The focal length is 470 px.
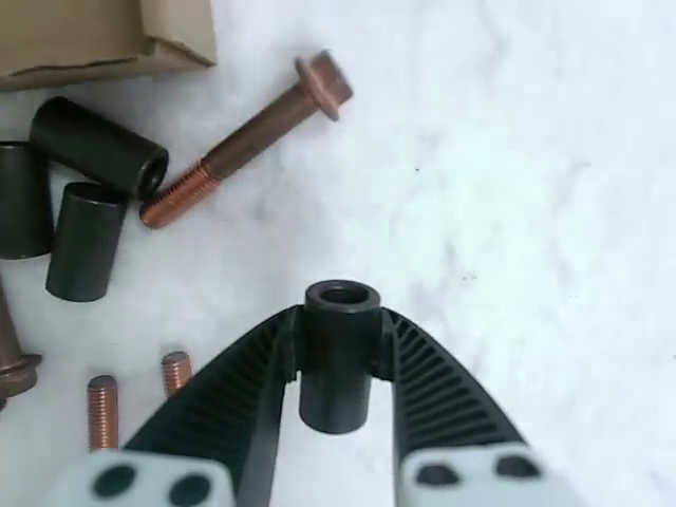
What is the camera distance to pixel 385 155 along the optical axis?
143 millimetres

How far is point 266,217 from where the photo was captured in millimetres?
150

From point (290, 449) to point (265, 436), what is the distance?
0.082m

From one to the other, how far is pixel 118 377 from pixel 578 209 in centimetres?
16.1

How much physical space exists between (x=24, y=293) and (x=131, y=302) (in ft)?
0.119

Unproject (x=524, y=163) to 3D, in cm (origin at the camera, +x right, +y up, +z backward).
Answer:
(5.2, 2.7, -14.1)

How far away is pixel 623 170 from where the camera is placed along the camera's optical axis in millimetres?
140

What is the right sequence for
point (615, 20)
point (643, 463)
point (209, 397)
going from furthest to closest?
point (643, 463) > point (615, 20) > point (209, 397)

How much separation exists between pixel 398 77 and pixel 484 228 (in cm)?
5.2

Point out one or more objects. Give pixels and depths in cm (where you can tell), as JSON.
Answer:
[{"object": "upright black sleeve", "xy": [338, 354], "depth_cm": 11.9}, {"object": "copper bolt", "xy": [248, 141], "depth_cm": 13.6}, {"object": "cardboard box", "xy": [107, 36]}]

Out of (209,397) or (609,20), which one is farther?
(609,20)

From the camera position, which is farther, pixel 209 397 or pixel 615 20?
pixel 615 20

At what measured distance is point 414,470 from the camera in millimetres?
76

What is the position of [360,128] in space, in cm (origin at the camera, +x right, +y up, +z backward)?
(0.4, 3.7, -14.1)

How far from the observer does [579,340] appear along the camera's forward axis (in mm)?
156

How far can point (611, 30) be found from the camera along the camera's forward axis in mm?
130

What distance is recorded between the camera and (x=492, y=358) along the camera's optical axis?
0.159m

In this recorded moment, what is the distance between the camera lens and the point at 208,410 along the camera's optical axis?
0.302 ft
